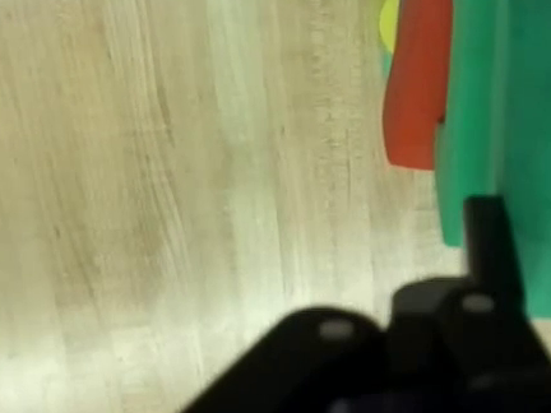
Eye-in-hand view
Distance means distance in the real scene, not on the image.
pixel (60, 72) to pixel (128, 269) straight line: 124 mm.
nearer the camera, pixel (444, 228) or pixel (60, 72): Pixel (444, 228).
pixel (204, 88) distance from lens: 532 mm.
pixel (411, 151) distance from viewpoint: 247 mm.
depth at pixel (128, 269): 582 mm.
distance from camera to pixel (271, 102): 533 mm.
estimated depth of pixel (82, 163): 555 mm.
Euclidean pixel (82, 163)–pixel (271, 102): 112 mm.
